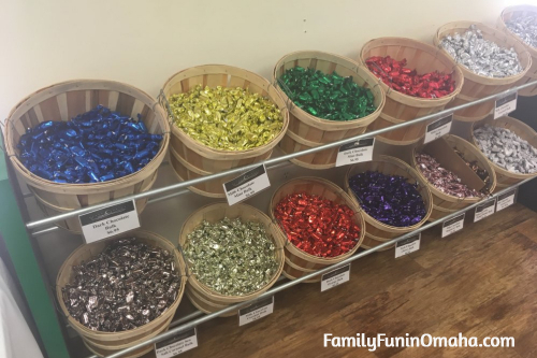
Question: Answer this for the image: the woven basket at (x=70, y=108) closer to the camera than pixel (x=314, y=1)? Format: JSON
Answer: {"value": true}

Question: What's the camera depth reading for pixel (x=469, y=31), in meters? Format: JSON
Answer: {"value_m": 1.73}

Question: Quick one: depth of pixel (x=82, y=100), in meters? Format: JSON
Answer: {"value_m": 1.23}

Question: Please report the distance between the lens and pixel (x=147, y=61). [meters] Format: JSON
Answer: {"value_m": 1.32}

